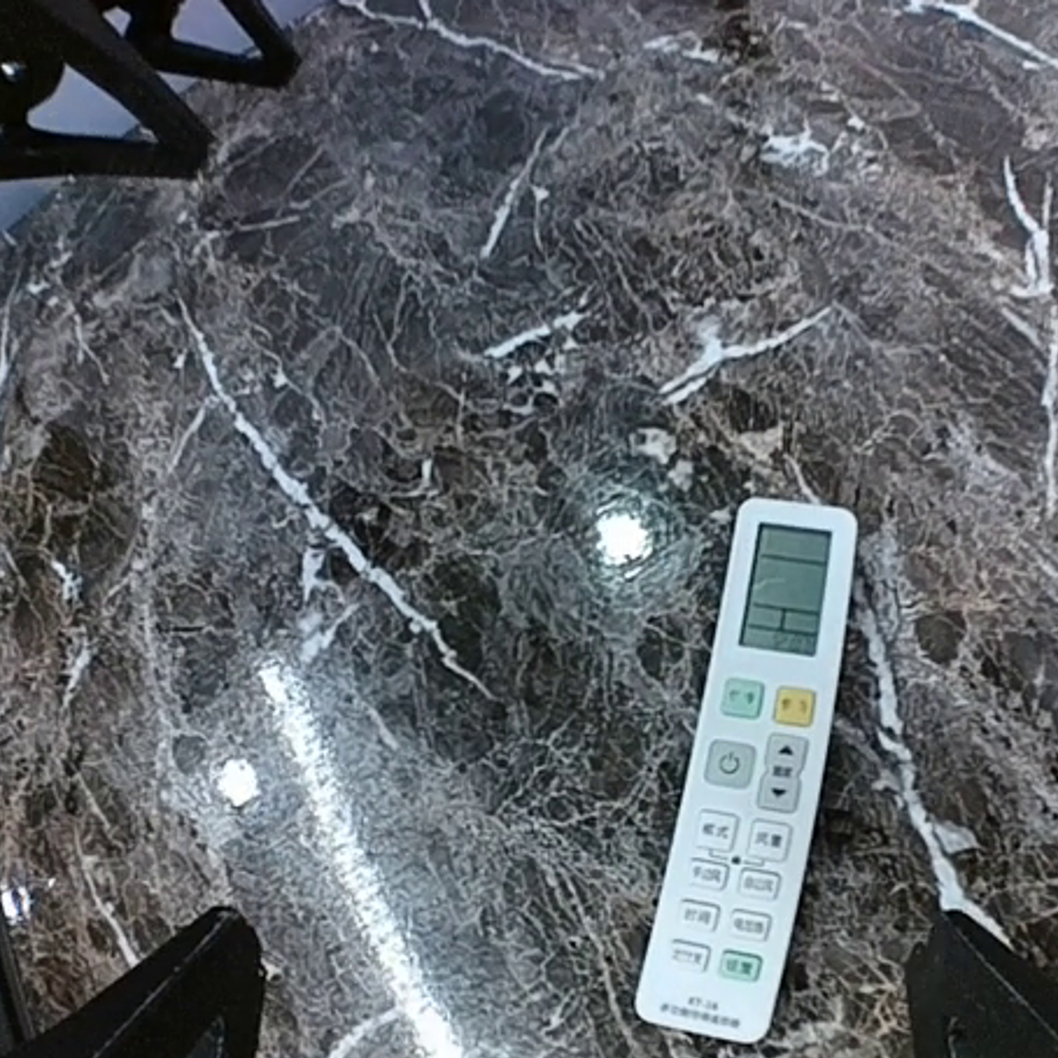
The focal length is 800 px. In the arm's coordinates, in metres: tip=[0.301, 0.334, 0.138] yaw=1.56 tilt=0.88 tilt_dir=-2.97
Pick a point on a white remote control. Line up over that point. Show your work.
White remote control: at (739, 849)
Spot straight below the gripper: (676, 928)
Offset right in the image ~ 0.017 m
Offset up in the image ~ 0.020 m
Image right, in the arm's axes = (cos(yaw), sin(yaw)) = (cos(1.56), sin(1.56)) = (0.011, 1.000)
Image up, in the arm's axes = (-sin(yaw), cos(yaw)) = (-1.000, 0.011)
Move = offset right * image right + offset up * image up = 0.017 * (0.011, 1.000) + 0.020 * (-1.000, 0.011) = (-0.020, 0.017) m
New position = tip + move = (0.301, 0.334) + (-0.020, 0.017) = (0.281, 0.351) m
Distance to move = sqrt((-0.020)**2 + 0.017**2) = 0.026 m
Lined up already (within 0.02 m)? 0.026 >= 0.02, so no
